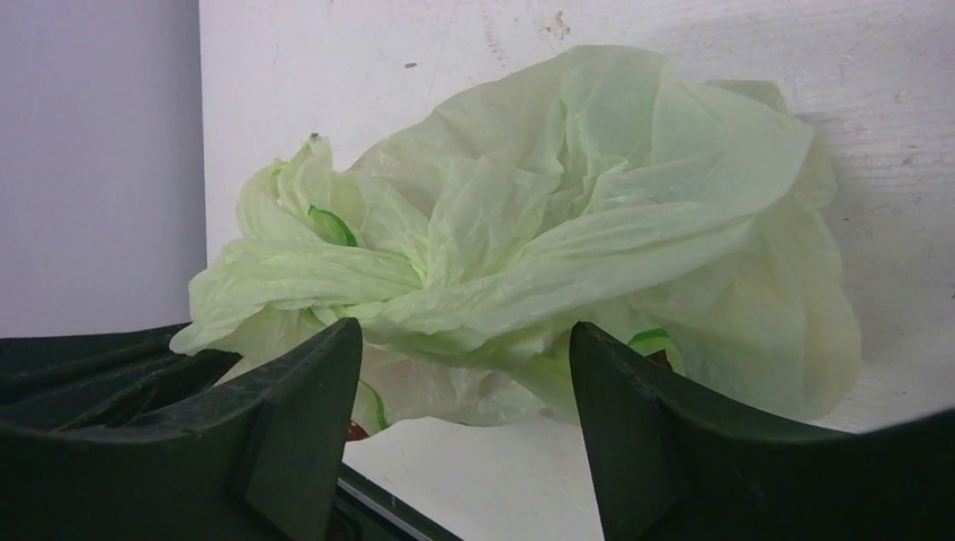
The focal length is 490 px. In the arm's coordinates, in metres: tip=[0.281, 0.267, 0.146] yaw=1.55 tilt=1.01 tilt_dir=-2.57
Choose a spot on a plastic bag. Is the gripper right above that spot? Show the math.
Plastic bag: at (601, 194)
Going straight down, the gripper lands at: (463, 329)
Offset right in the image ≈ 0.028 m
Offset up in the image ≈ 0.042 m
Image right, in the arm's axes = (cos(yaw), sin(yaw)) = (cos(1.55), sin(1.55)) = (0.021, 1.000)
Image up, in the arm's axes = (-sin(yaw), cos(yaw)) = (-1.000, 0.021)
Move = offset right × image right + offset up × image up = 0.028 × (0.021, 1.000) + 0.042 × (-1.000, 0.021) = (-0.041, 0.029) m
New position = tip + move = (0.281, 0.267) + (-0.041, 0.029) = (0.240, 0.296) m
Length of the move = √((-0.041)² + 0.029²) = 0.050 m
Lined up (within 0.02 m)? 0.050 ≥ 0.02, so no
